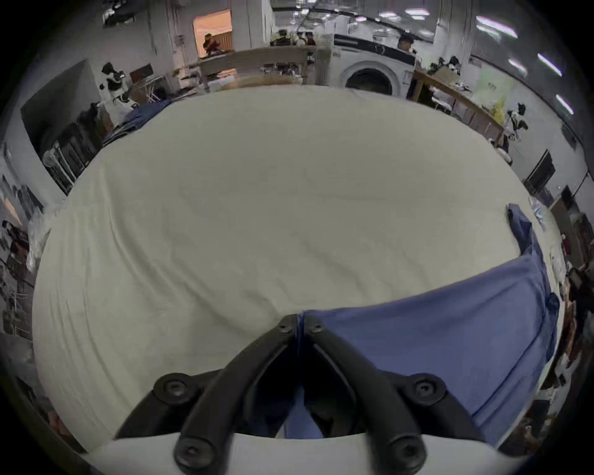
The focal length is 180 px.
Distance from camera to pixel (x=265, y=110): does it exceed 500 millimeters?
No
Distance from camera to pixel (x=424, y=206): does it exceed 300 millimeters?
No
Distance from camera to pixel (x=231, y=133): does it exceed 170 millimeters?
Yes
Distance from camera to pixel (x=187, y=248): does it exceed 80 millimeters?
Yes
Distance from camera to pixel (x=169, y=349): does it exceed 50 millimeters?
Yes
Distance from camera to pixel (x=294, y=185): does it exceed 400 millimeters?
No
